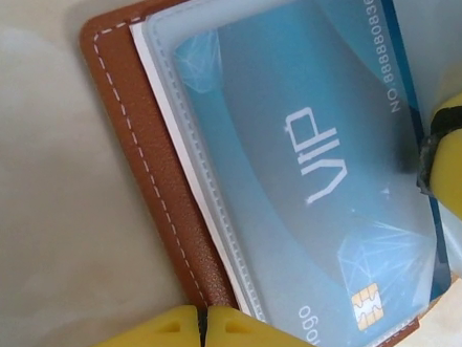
[request] Would reaching the card holder at (134, 122) require the gripper fingertips to move farther than 8 centimeters in a straight line? Answer yes or no.
[reply] No.
[request] gripper close to the gold chip: should it move right or left to line up?
[reply] Right.
[request] Horizontally in the photo, is the path from the card holder at (134, 122) to the blue card to the right or to the left?
[reply] Right.
[request] Using the card holder at (134, 122) as the anchor, which vertical direction in the image is the gold chip? Answer up or down.
[reply] Down.
[request] To get to the gold chip, does the blue card need to travel up or down in the frame?
[reply] Down.
